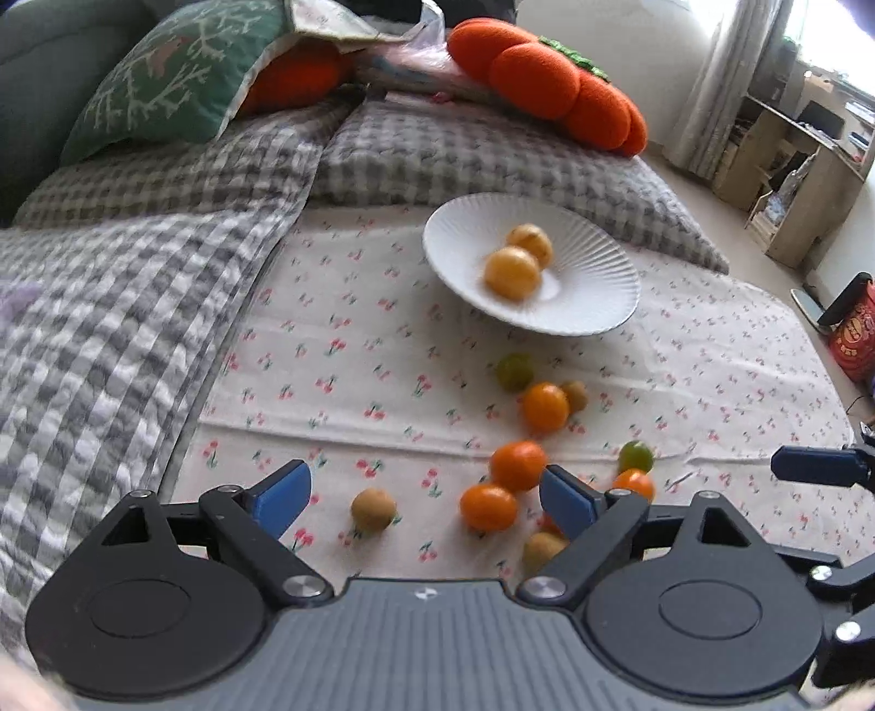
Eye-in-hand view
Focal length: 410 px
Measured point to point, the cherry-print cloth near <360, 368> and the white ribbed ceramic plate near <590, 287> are 23.2 cm apart.
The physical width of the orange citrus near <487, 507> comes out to 3.5 cm.
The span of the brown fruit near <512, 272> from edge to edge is 4.9 cm.
